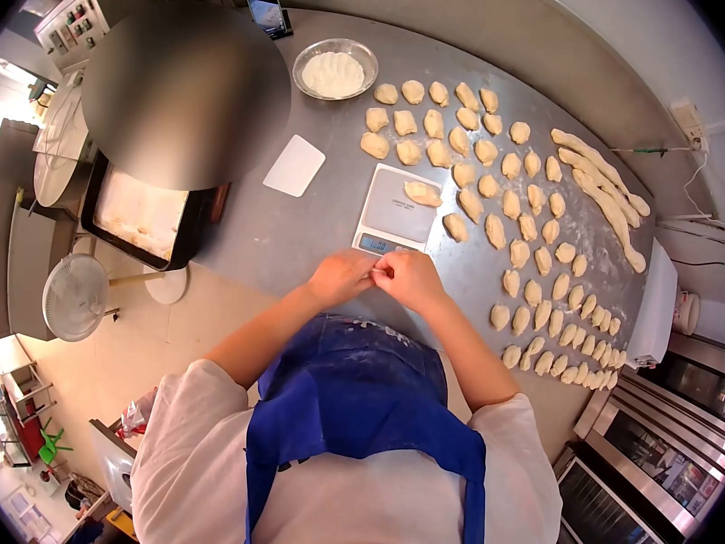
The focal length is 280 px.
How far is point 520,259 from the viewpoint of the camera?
0.581 metres

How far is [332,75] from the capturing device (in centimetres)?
52.7

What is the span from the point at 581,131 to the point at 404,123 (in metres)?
0.602

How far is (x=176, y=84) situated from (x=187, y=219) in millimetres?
360

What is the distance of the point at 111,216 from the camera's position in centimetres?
48.6

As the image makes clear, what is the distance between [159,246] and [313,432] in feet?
1.819

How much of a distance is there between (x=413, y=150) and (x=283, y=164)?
28.3 centimetres

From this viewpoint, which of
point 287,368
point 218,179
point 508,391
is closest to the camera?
point 508,391

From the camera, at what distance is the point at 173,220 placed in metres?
0.499

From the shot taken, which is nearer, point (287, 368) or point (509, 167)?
point (287, 368)

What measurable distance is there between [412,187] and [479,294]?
11.43 inches

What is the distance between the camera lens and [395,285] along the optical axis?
0.417 m

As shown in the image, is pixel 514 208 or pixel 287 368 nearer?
pixel 287 368

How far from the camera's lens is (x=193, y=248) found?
54.4cm

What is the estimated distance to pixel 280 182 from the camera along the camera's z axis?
1.840 feet

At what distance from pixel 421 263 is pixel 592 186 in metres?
0.648

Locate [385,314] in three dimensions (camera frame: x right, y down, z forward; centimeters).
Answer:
(5.1, 9.4, 61.4)

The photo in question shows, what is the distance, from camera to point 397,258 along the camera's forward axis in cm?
41.4

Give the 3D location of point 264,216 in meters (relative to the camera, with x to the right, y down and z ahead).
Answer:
(-0.213, -0.121, 0.570)

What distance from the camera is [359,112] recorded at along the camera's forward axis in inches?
22.13

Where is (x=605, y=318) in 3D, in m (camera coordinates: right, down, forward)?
(0.737, 0.141, 0.590)

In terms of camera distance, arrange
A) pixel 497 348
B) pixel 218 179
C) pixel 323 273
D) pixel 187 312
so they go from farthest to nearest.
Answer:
1. pixel 187 312
2. pixel 497 348
3. pixel 218 179
4. pixel 323 273

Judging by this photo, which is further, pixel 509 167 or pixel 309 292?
pixel 509 167
